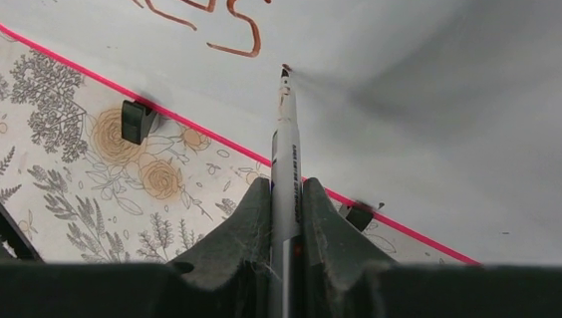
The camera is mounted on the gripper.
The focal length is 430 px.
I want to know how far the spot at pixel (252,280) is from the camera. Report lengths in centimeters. Around 7.6cm
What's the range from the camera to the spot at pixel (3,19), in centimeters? Around 26.5cm
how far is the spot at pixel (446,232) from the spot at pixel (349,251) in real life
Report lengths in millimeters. Around 170mm
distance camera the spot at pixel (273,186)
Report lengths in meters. Around 0.134m
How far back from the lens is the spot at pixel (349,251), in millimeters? Around 84mm
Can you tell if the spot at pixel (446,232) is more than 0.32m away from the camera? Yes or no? No
